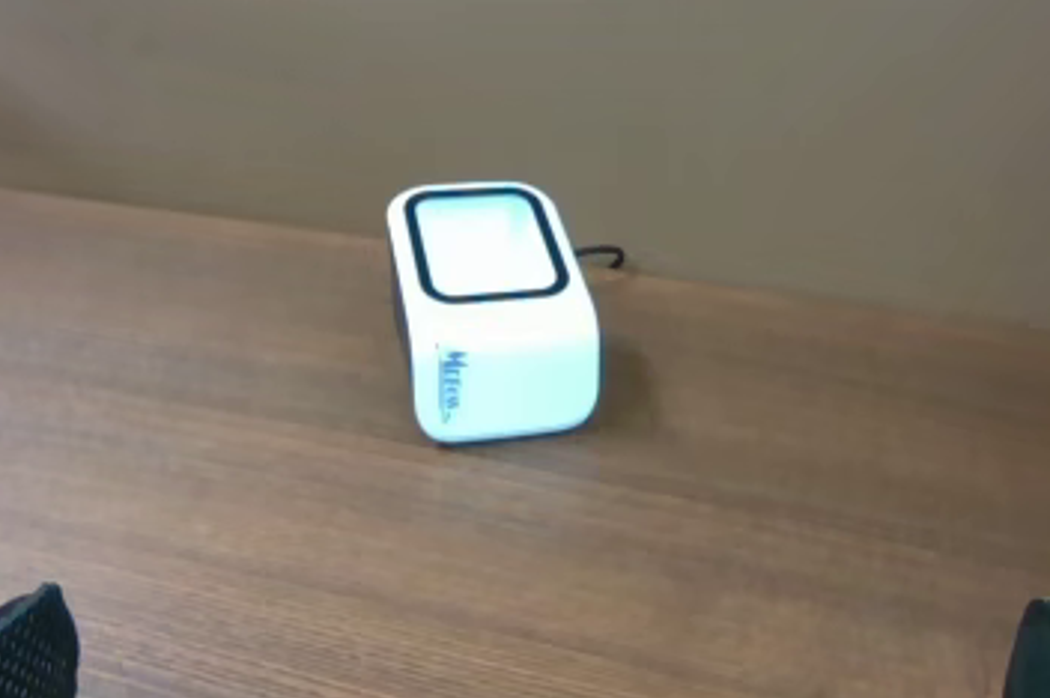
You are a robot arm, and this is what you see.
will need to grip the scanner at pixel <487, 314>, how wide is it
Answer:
about 9.2 cm
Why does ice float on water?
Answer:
Ice is less dense than liquid water, so it floats.
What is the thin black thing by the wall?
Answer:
A cable
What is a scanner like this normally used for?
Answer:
Reading barcodes or QR codes
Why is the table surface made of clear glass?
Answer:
It isn't clear glass; the surface has a brown wood-grain look.
